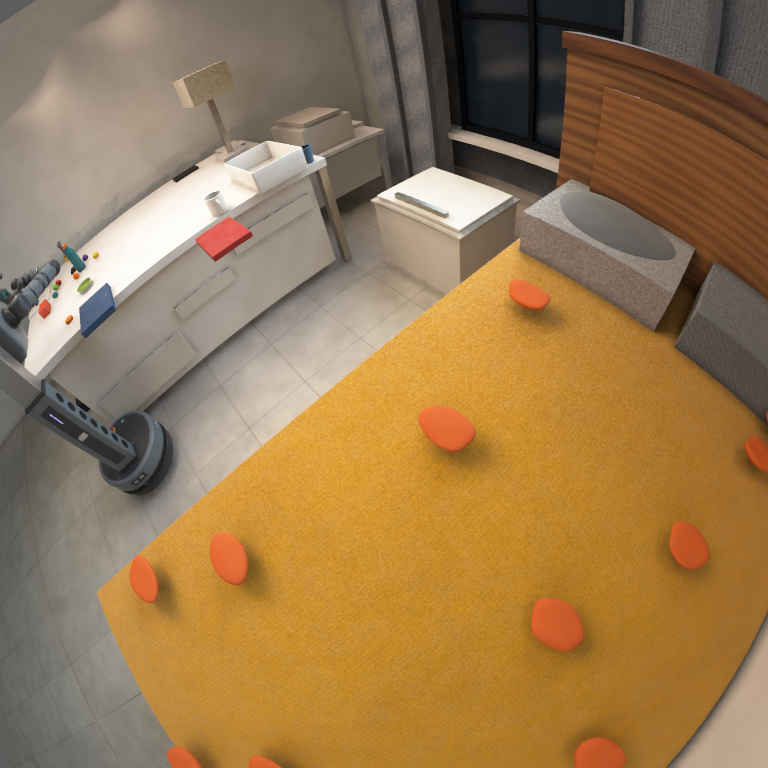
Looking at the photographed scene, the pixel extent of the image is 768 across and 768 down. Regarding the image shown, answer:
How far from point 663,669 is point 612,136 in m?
1.44

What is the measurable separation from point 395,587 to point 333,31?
3.87 m

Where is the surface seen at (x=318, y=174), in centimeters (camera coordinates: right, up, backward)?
(-36.5, 116.7, -179.4)

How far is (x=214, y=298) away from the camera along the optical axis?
184.7 cm

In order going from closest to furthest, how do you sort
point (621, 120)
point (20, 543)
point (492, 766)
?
point (492, 766), point (621, 120), point (20, 543)

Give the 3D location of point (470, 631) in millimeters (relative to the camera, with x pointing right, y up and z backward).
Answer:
(170, -486, -594)

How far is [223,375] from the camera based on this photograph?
2.00 metres

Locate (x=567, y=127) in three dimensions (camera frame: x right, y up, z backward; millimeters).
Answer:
(638, 891, -944)

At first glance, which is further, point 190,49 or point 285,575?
point 190,49

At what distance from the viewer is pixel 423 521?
734 millimetres

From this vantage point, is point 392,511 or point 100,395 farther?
point 100,395

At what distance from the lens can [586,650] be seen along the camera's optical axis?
51.9cm

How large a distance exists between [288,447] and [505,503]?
0.53m

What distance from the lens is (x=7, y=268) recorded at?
1.60 m

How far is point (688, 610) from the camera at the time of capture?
0.49m

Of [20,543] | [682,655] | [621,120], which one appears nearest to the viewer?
[682,655]

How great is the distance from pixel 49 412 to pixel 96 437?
276 mm

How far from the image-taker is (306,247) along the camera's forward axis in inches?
81.70

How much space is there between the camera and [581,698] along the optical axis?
46.3cm

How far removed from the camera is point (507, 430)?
31.93 inches

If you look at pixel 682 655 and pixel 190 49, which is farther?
pixel 190 49

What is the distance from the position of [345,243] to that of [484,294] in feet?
4.76

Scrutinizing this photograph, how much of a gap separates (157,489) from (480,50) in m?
3.25
